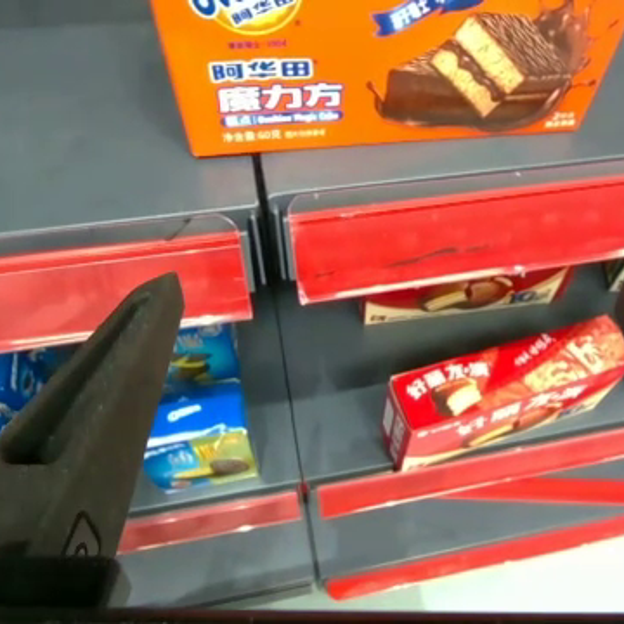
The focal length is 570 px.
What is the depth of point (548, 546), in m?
0.945
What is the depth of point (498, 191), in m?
0.259
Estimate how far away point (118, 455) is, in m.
0.090
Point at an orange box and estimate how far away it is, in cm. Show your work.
Location: (392, 70)
Opposite edges: (170, 78), (602, 78)
Span in the image = 602 - 170 = 432 px
Real span: about 18.5 cm
Distance from the camera = focal length * real span / span in the image = 570 * 18.5 / 432 = 24.4 cm
